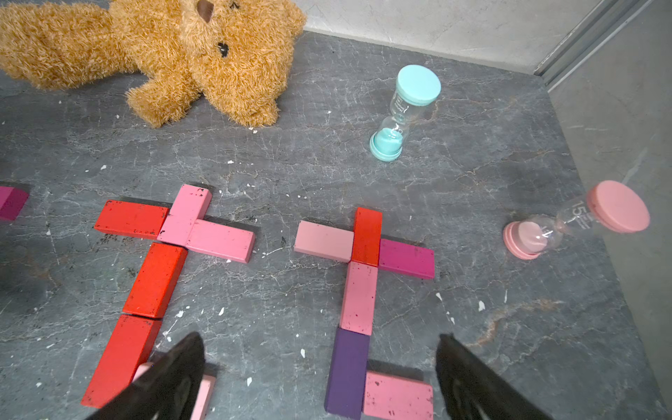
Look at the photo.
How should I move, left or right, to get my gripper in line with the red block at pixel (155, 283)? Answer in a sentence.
The side of the gripper that the red block at pixel (155, 283) is on is the left.

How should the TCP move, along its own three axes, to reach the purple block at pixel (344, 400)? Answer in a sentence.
For the jaws to reach the purple block at pixel (344, 400), they need to travel 1.6 cm right, 13.3 cm down and 4.8 cm forward.

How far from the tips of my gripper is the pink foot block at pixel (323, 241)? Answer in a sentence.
The distance separating the pink foot block at pixel (323, 241) from the fingertips is 15.3 cm.

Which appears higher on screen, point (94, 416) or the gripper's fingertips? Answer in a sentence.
In the picture, the gripper's fingertips appear higher than point (94, 416).

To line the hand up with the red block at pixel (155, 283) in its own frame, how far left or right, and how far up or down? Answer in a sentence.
The in-plane displacement from the gripper axis to the red block at pixel (155, 283) amounts to 15.5 cm left and 6.4 cm down.

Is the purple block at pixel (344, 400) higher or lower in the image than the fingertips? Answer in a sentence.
The purple block at pixel (344, 400) is lower in the image.

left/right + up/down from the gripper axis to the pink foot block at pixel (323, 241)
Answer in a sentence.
To line the gripper up with the pink foot block at pixel (323, 241) in its own frame, it should move 0.2 cm left and 4.9 cm down.

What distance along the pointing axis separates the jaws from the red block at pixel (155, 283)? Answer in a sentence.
Along where the gripper points, the separation between its tips and the red block at pixel (155, 283) is 10.0 cm.

